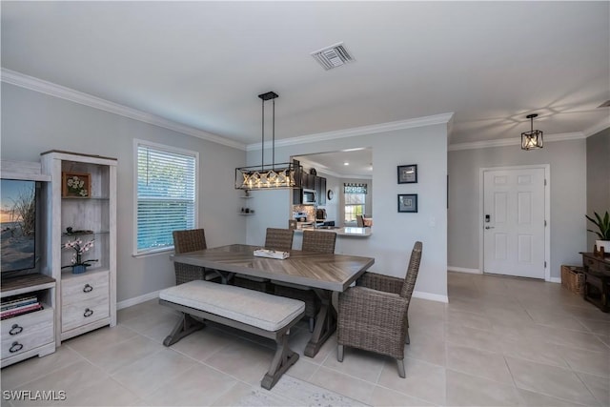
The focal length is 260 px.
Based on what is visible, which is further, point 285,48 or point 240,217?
point 240,217

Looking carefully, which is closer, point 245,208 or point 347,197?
point 245,208

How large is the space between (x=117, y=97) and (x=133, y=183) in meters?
1.08

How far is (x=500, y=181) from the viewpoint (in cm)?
511

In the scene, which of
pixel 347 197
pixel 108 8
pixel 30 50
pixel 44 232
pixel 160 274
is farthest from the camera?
pixel 347 197

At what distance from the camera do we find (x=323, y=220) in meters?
8.24

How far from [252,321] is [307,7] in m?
2.25

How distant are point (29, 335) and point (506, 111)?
5683mm

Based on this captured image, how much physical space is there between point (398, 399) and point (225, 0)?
2.89 meters

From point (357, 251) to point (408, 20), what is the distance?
3232mm

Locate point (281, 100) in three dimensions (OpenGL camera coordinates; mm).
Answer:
(-279, 1229, -3146)

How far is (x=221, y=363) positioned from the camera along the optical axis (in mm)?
2264

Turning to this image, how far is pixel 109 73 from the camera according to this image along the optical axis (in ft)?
8.36

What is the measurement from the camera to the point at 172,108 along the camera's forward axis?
342 centimetres

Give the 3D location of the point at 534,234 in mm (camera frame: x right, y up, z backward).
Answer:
(4254, -584, -4891)

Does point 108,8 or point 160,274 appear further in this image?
point 160,274

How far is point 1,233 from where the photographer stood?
228cm

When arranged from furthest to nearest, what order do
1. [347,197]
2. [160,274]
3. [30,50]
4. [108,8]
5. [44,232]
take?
[347,197] > [160,274] > [44,232] > [30,50] > [108,8]

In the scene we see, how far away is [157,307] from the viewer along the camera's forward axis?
345cm

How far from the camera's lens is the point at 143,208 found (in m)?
3.70

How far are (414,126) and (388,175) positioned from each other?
0.80m

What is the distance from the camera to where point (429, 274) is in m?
3.84

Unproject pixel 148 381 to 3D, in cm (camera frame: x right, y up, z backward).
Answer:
(-120, -136, -201)
